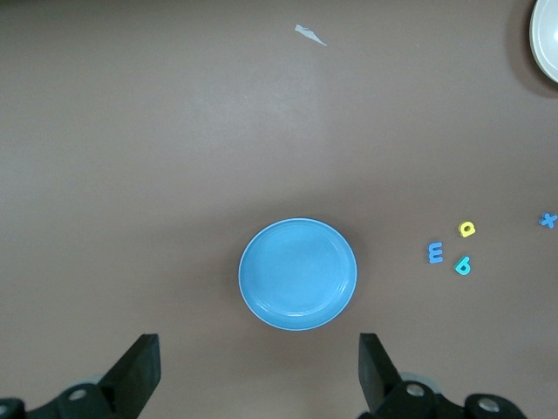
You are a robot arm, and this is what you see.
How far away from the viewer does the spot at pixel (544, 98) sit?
About 55.5 cm
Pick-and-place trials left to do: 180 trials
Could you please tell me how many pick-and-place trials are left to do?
There are 180 trials left to do.
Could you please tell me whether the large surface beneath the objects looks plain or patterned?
The surface looks plain, without a printed pattern.
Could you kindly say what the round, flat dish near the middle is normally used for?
Serving food
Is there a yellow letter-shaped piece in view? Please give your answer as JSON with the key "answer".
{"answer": "yes"}
